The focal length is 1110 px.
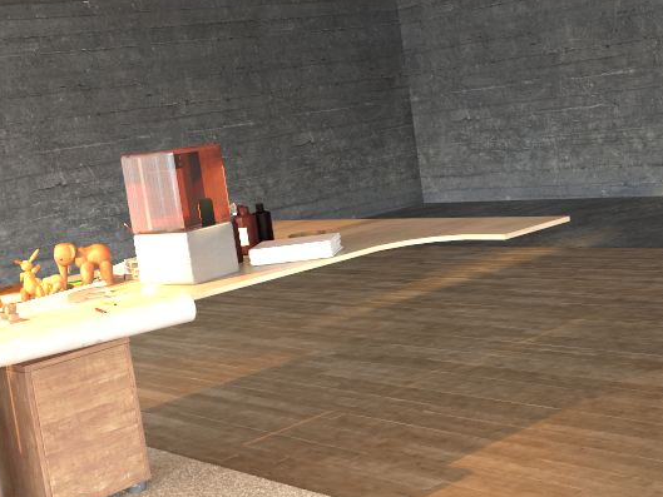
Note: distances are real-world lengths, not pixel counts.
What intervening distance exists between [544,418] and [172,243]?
1.54 meters

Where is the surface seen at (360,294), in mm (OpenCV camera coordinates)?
(191, 303, 7284)

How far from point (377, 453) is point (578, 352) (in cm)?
141

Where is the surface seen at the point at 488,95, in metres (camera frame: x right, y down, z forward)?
(1.74, -1.69, 12.17)

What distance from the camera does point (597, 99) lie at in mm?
11087

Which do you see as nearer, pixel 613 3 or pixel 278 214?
pixel 613 3

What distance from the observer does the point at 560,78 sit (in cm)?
1138

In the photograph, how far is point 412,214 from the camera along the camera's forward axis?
40.0ft

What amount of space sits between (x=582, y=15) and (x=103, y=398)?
8.42 m

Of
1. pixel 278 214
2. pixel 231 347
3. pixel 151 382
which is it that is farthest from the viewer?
pixel 278 214

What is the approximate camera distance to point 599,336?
5.26 meters

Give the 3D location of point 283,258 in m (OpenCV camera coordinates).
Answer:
(-0.17, 0.03, 3.96)

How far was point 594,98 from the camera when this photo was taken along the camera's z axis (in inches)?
438

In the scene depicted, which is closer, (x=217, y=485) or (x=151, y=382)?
(x=217, y=485)

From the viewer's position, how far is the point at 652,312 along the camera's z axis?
5.59 m

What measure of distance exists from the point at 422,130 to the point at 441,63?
2.85ft

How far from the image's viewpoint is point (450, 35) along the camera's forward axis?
1241cm

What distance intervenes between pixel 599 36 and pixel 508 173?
1926 millimetres

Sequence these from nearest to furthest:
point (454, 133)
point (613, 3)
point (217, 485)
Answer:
point (217, 485) → point (613, 3) → point (454, 133)

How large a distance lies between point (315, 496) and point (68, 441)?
2.78 ft

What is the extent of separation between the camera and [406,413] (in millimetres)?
4471

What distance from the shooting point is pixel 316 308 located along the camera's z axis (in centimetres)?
702
